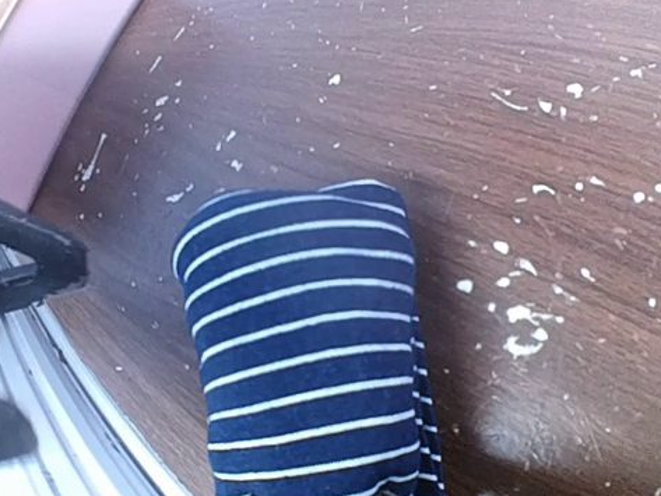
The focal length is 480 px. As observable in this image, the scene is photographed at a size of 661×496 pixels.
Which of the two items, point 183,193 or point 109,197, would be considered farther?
point 109,197

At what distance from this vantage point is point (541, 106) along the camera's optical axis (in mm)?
116

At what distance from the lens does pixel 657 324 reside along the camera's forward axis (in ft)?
0.285

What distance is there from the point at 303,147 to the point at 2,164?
25.0 cm

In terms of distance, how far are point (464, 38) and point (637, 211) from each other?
7.6 cm

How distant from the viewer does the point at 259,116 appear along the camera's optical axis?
0.180 meters

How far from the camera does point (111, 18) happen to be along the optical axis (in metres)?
0.287

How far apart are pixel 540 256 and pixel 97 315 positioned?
197 mm

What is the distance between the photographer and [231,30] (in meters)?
0.212

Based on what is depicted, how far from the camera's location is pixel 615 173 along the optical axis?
3.96 inches

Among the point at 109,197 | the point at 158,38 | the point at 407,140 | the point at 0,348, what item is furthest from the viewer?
the point at 0,348

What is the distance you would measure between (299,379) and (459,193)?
6.8 centimetres

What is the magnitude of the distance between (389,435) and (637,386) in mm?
57

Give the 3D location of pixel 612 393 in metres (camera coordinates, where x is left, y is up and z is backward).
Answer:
(-0.062, -0.032, -0.089)

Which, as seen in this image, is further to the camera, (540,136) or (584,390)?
(540,136)

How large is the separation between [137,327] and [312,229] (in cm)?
12.7

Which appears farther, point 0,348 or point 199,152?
point 0,348

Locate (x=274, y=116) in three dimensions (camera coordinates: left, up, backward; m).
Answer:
(0.021, 0.050, -0.174)

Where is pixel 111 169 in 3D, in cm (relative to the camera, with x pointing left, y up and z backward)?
(12.1, 4.4, -24.1)

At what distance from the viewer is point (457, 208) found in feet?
0.403

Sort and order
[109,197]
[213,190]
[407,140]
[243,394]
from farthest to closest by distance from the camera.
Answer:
[109,197]
[213,190]
[407,140]
[243,394]

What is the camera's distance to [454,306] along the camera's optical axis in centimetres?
11.6

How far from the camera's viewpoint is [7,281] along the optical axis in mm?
115
